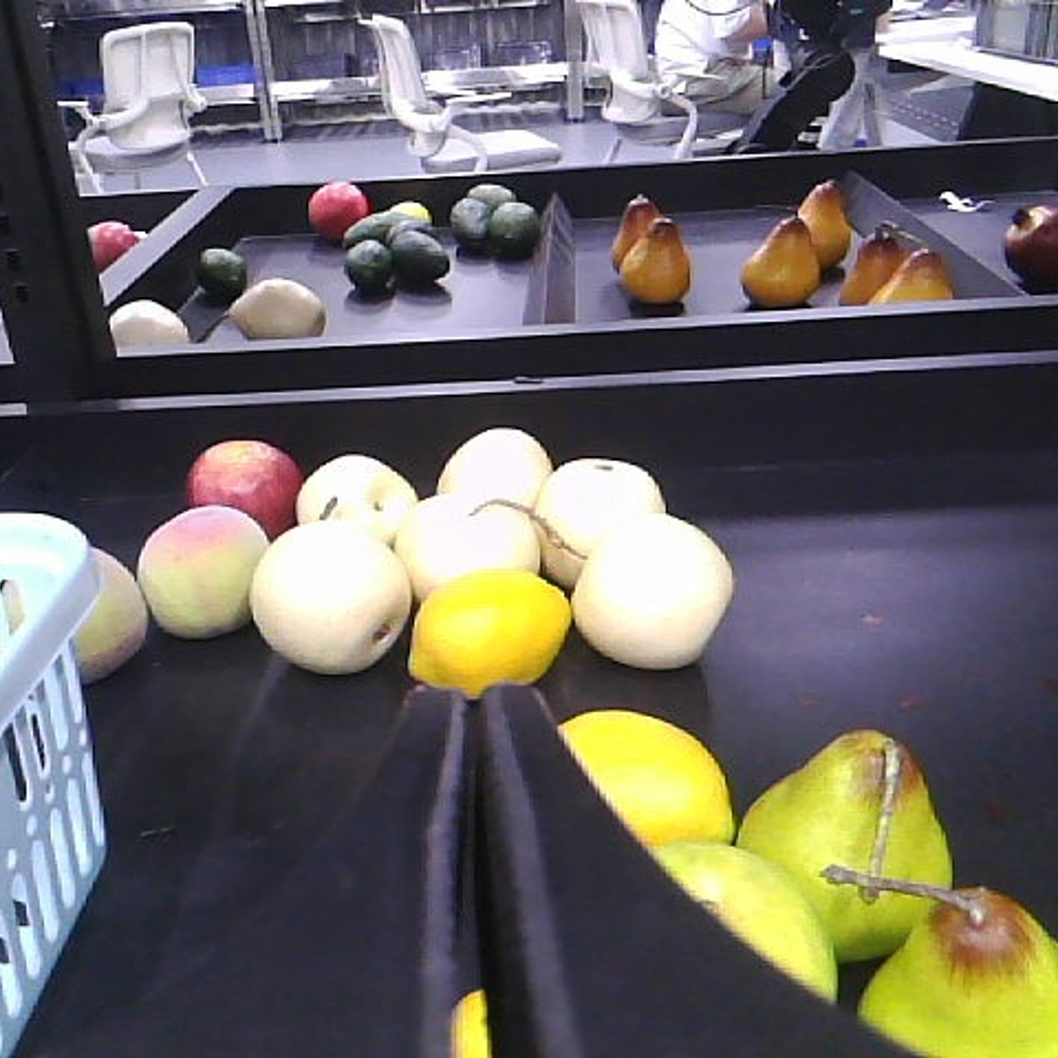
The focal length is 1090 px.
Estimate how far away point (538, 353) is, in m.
0.885
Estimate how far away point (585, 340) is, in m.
0.879
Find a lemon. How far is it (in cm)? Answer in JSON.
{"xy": [490, 629], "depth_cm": 54.3}
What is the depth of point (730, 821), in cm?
43.2
